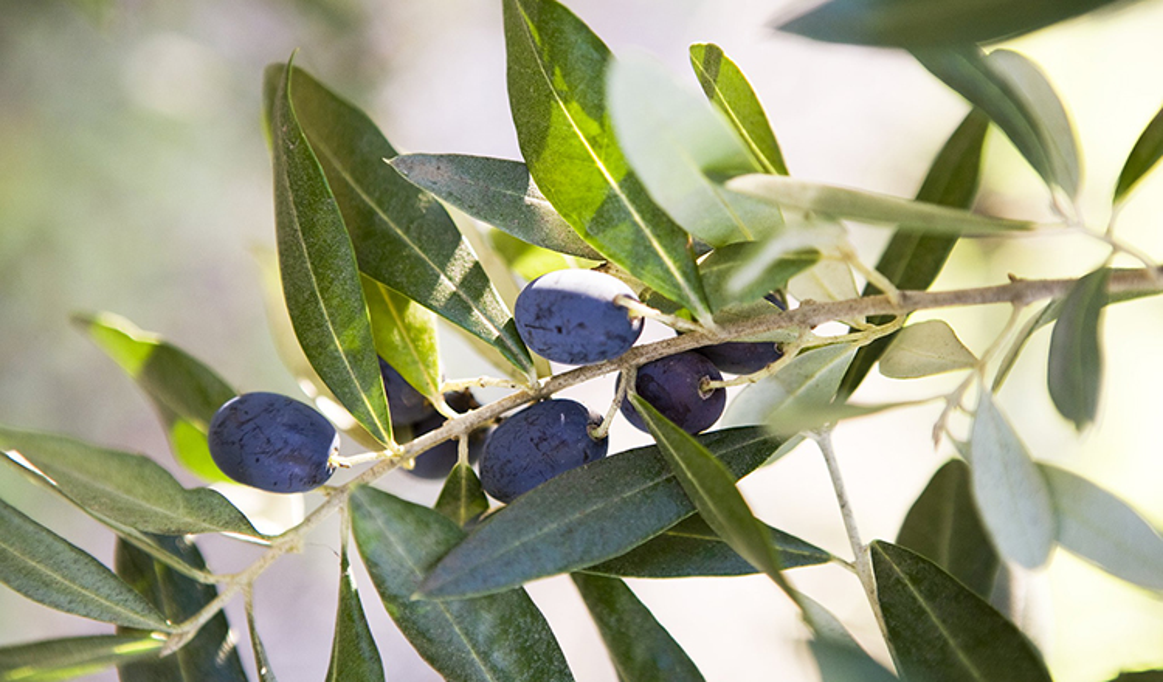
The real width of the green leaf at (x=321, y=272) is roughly 0.01 m.
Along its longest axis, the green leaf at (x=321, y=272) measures 0.06 m.
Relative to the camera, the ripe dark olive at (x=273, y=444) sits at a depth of 0.16 m.
